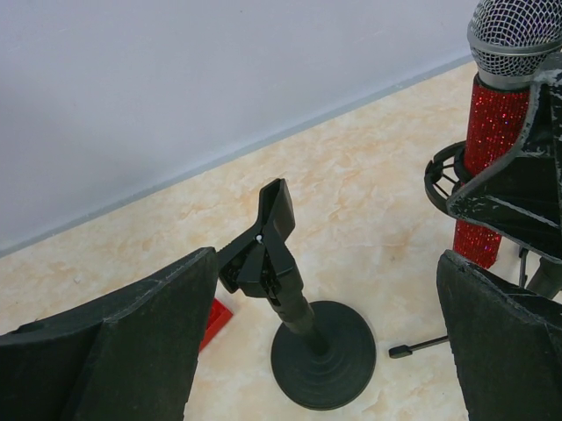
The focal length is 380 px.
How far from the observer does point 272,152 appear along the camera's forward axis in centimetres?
59.2

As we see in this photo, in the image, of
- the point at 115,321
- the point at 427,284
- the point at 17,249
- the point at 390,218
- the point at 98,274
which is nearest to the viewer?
the point at 115,321

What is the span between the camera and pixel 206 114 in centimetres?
57.9

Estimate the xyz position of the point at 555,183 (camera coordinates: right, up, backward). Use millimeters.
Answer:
(130, 13, -166)

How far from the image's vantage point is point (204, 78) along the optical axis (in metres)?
0.536

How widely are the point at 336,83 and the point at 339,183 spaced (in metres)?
0.187

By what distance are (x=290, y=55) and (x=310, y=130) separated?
0.374 feet

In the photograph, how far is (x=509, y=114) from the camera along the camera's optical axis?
0.210 meters

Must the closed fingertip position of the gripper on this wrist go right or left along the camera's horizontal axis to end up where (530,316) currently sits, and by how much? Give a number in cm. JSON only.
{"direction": "right", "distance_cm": 3.8}

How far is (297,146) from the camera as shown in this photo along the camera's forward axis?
0.585m

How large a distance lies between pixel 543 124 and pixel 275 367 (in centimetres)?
33.3

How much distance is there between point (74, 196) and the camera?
61.3 centimetres

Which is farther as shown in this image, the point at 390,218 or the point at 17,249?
the point at 17,249

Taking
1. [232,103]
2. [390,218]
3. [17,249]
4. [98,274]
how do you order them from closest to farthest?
[390,218] → [98,274] → [232,103] → [17,249]

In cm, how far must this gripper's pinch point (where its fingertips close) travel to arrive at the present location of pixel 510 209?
12.1

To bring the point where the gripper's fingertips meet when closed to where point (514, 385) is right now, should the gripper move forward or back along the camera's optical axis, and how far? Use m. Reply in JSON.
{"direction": "back", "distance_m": 0.067}

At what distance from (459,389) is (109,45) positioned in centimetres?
53.8

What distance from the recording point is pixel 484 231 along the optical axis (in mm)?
292

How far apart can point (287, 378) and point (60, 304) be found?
334 millimetres

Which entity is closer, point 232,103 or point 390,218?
point 390,218

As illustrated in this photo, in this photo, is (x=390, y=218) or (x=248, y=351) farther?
(x=390, y=218)

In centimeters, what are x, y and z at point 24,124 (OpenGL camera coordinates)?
(-32.1, 10.8, -51.1)

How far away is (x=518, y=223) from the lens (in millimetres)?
198

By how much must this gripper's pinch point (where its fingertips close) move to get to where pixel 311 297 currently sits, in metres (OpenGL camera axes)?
(0.019, -0.082, -0.291)

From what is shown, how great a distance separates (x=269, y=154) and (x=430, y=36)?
327mm

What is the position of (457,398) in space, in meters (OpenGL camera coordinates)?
(0.167, -0.178, -0.340)

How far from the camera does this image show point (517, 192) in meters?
0.187
